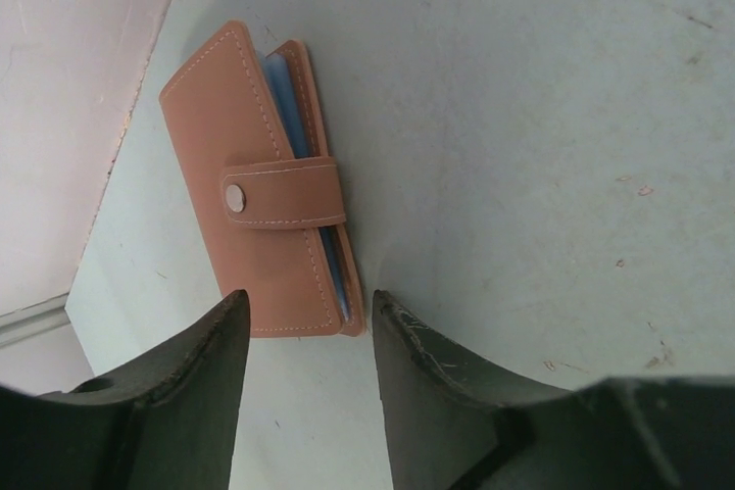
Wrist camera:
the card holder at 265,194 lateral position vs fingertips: Left: 1.4 cm
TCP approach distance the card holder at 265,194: 1.9 cm
